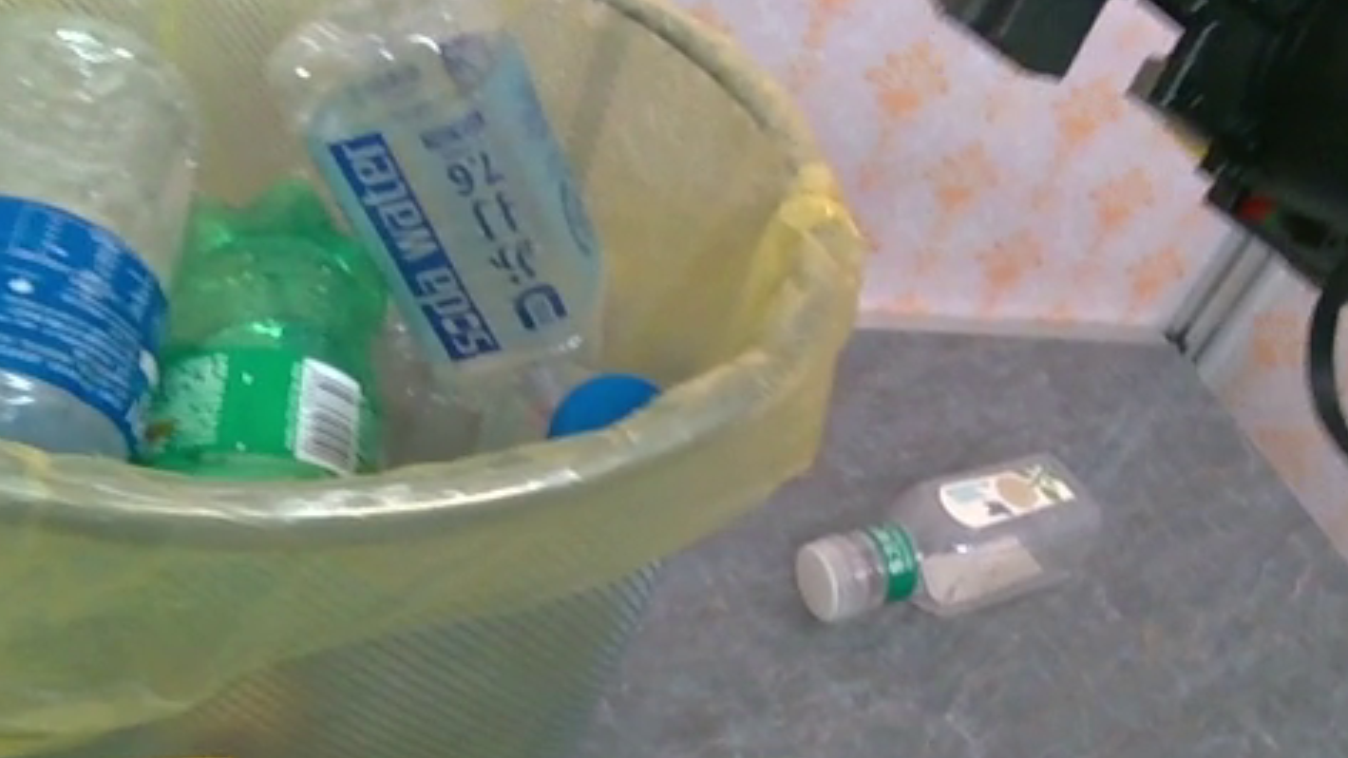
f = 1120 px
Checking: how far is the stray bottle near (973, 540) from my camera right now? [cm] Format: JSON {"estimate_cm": 56.5}
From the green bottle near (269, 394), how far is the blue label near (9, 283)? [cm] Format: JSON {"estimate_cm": 6.1}
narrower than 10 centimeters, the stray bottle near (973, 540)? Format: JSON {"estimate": true}
